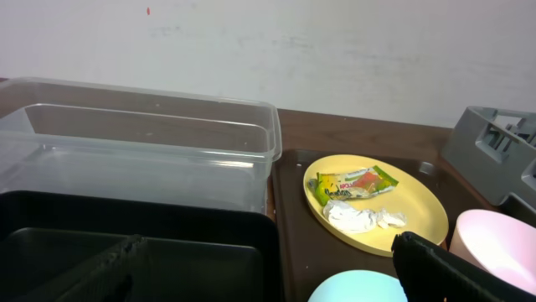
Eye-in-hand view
Which way should I slide the crop box to centre the yellow plate at column 410, row 200, right or left?
Answer: Right.
Counting everything to the gripper's left as seen by the camera, is the snack wrapper at column 362, row 184 one of the things counted?
Answer: No.
